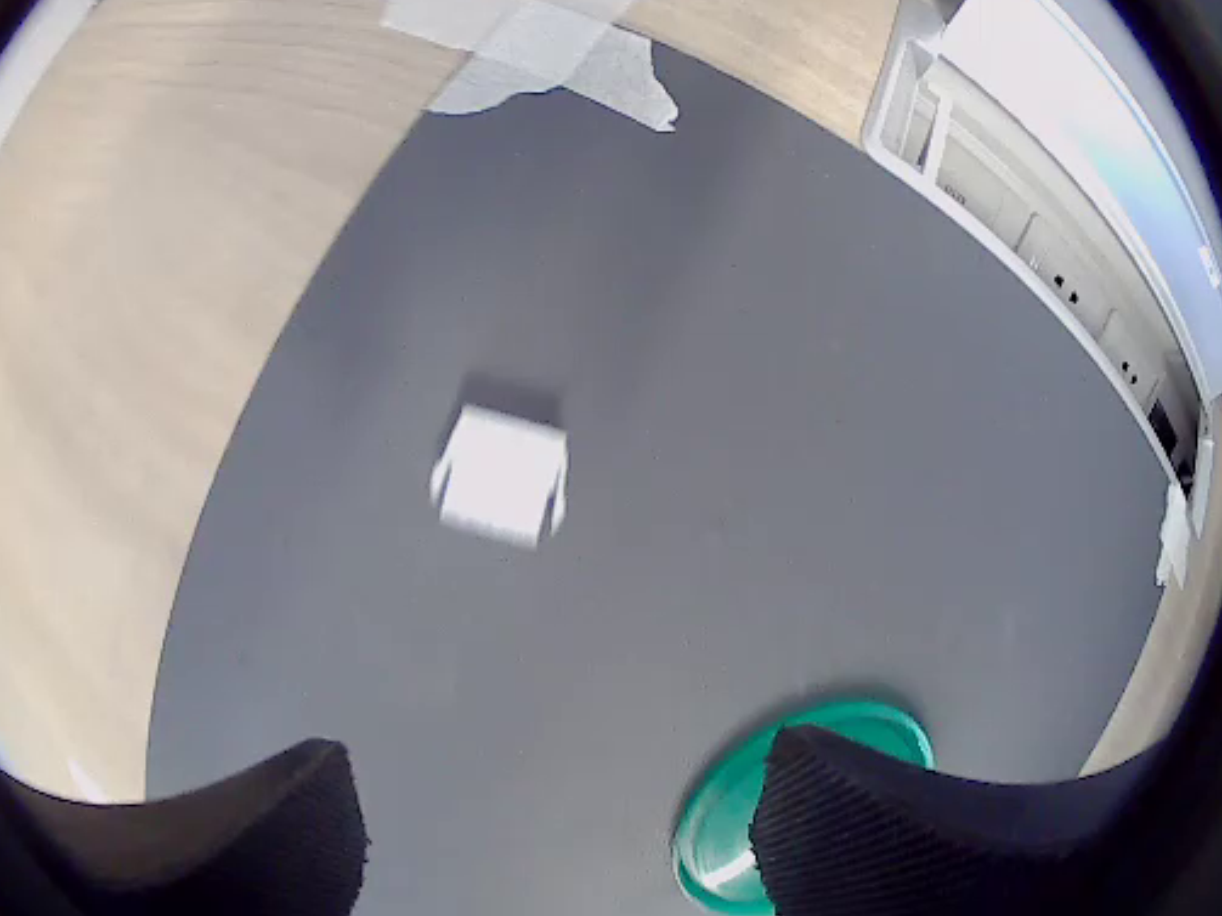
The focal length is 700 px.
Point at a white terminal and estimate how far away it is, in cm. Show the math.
Position in the image: (501, 475)
Opposite edges: (438, 459), (564, 494)
Span in pixels = √((564 - 438)² + (494 - 459)²) = 131 px
Real span ≈ 3.1 cm
Distance = focal length × real span / span in pixels = 700 × 3.1 / 131 = 16.6 cm
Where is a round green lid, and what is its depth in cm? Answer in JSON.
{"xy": [710, 846], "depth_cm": 15.2}
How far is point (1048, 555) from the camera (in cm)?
16.5
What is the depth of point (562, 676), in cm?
15.9
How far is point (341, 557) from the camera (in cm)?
16.0
